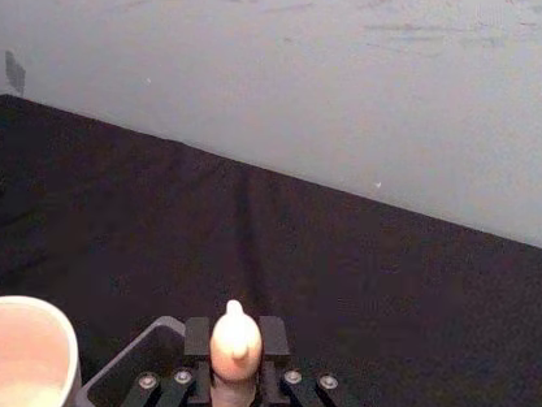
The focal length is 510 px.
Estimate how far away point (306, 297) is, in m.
0.383
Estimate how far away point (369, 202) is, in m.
0.462
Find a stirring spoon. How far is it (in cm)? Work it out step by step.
Pixel: (237, 359)
Endpoints: (211, 367), (258, 367)
Span in the image = 258 − 211 = 47 px
Actual span ≈ 1.3 cm
Depth = focal length × actual span / span in the image = 510 × 1.3 / 47 = 14.1 cm
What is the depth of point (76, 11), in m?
0.636
